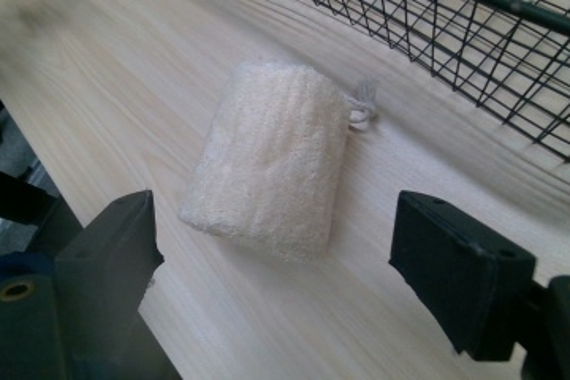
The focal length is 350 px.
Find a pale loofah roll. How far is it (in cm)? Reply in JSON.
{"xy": [258, 200], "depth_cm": 13.1}
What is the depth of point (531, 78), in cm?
14.6
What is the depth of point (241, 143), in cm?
13.9
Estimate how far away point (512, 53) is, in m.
0.155
